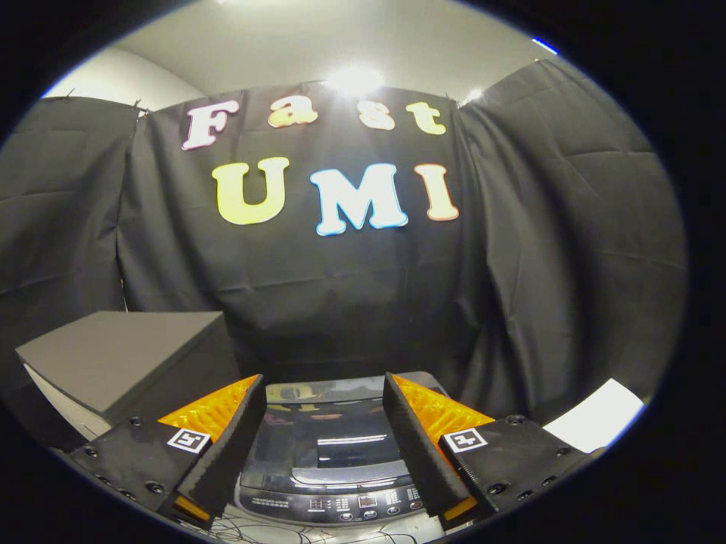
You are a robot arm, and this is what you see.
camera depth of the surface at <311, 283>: 0.92 m
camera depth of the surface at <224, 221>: 0.86 m
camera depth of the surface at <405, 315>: 0.99 m
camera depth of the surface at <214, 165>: 0.83 m
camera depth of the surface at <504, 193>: 0.87 m
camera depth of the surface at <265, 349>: 0.91 m
